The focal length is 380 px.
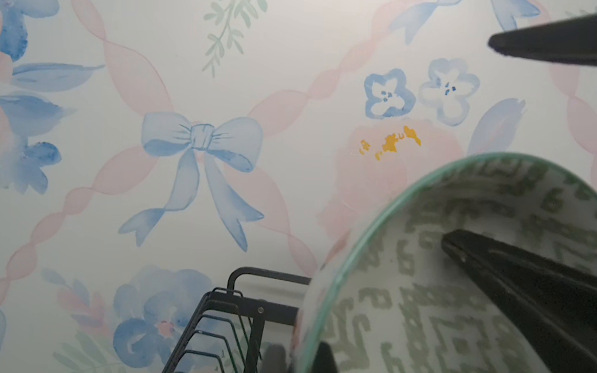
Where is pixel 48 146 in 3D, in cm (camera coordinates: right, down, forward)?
(-29.5, -4.6, 45.0)

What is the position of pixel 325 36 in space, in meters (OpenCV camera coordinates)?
(0.031, -0.164, 0.436)

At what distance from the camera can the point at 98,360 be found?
20.04 inches

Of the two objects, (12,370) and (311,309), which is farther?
(12,370)

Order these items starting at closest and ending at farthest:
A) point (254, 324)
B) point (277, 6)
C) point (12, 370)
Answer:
point (254, 324) < point (277, 6) < point (12, 370)

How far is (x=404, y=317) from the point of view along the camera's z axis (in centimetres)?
13.8

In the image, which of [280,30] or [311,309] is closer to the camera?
[311,309]

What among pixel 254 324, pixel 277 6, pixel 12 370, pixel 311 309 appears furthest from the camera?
pixel 12 370

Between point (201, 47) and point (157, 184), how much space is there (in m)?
0.162

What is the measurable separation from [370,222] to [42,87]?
479mm

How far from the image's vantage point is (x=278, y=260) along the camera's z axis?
0.490 metres

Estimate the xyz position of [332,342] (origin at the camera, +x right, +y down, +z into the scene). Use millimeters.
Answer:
(11, 46, 129)

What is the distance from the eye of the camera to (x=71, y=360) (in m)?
0.508

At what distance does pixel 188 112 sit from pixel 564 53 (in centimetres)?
41.2

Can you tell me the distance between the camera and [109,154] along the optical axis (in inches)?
17.92

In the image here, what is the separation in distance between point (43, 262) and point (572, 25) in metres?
0.558

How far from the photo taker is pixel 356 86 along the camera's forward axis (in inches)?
17.66

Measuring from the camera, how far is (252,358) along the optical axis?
0.394 m

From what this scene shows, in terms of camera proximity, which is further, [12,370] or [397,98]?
[12,370]

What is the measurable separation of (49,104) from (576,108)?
0.625 metres

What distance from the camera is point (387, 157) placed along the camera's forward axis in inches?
18.40

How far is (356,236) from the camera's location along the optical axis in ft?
0.305

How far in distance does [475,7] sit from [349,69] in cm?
16.2
